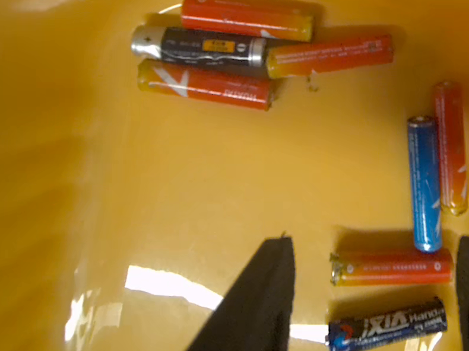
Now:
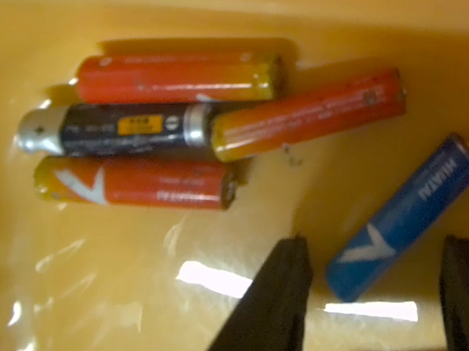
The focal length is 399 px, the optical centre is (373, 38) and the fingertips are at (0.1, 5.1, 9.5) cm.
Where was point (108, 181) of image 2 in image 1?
[190, 79]
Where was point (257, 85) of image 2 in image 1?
[301, 30]
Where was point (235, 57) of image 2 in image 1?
[289, 10]
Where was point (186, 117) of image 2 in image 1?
[251, 45]
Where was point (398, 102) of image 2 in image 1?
[388, 53]
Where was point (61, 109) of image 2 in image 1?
[162, 28]
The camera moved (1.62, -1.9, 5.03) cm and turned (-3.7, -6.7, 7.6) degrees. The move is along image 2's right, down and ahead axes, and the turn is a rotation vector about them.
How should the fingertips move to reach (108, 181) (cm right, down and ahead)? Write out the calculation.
Same point in image 1: (190, 79)
Lens distortion: small
Corrected for the turn = (190, 79) rotated by (3.7, 6.7, -7.6) degrees = (250, 72)
Shift in x = 250 − 108 = 142 px
Pixels from centre = 250 − 373 = -123 px
Depth = (focal length × move right − pixels from centre × move ahead) ÷ shift = (399 × 1.62 − (-123) × 5.03) ÷ 142 = (646.38 − (-618.69)) ÷ 142 = 1265.07 ÷ 142 = 8.9 cm
Right of the camera ≈ -5.9 cm
Down from the camera ≈ 3.0 cm
Offset = (right, down, depth) − fingertips = (-5.9, 3.0, 8.9) − (0.1, 5.1, 9.5) = (-6.0, -2.1, -0.6) cm
Would closing now pinch that exact spot? no
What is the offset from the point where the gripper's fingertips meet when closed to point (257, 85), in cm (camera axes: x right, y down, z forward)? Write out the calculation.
Same point in image 1: (301, 30)
Lens distortion: small
Corrected for the turn = (301, 30) rotated by (3.7, 6.7, -7.6) degrees = (346, 11)
Shift in x = 346 − 257 = 89 px
Pixels from centre = 346 − 373 = -27 px
Depth = (focal length × move right − pixels from centre × move ahead) ÷ shift = (399 × 1.62 − (-27) × 5.03) ÷ 89 = (646.38 − (-135.81)) ÷ 89 = 782.19 ÷ 89 = 8.8 cm
Right of the camera = (x − centre x) × depth ÷ focal length = (257 − 373) × 8.8 ÷ 399 = -2.6 cm
Down from the camera = (y − centre y) × depth ÷ focal length = (85 − 38) × 8.8 ÷ 399 = 1.0 cm
Offset = (right, down, depth) − fingertips = (-2.6, 1.0, 8.8) − (0.1, 5.1, 9.5) = (-2.7, -4.1, -0.7) cm
Would closing now pinch that exact spot? no
